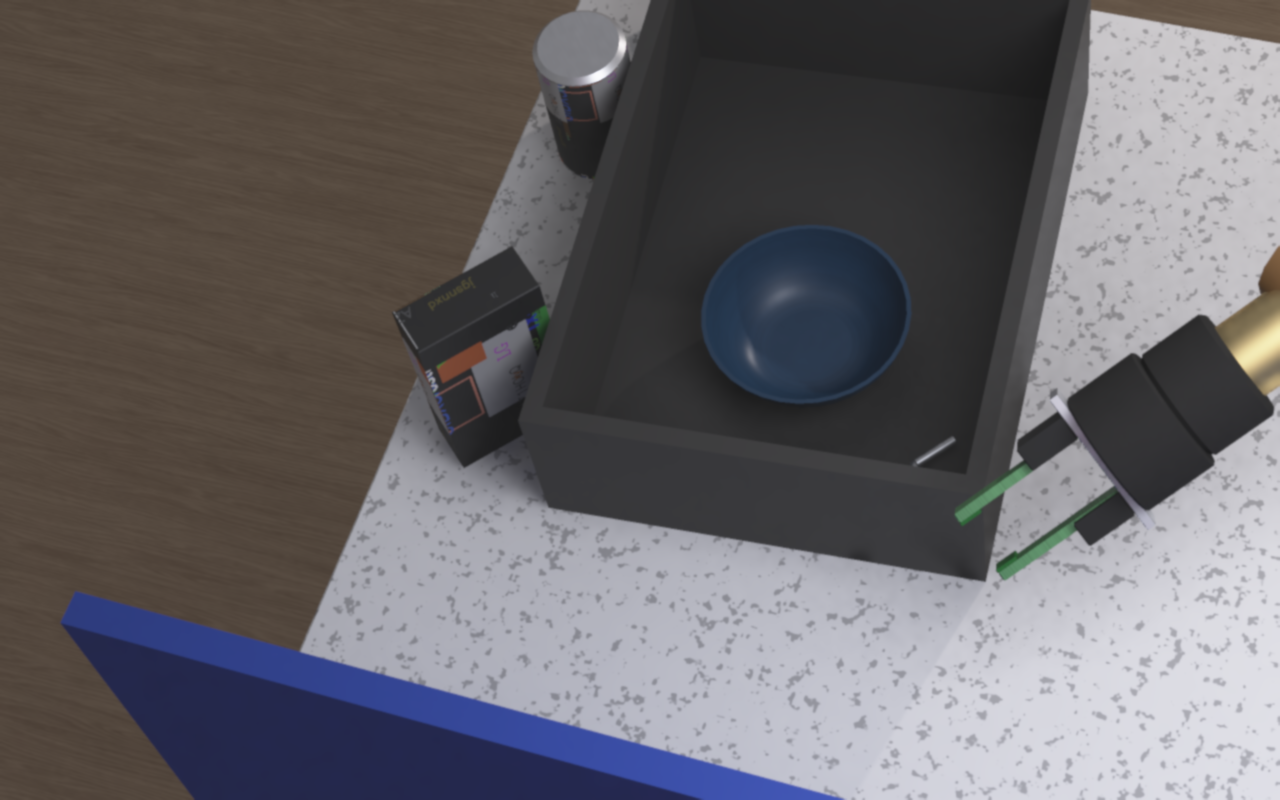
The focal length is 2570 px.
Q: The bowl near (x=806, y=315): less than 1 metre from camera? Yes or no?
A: no
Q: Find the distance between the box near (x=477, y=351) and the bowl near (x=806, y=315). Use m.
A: 0.25
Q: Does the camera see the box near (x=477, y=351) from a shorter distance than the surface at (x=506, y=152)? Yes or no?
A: yes
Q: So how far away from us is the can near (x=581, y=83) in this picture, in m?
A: 1.78
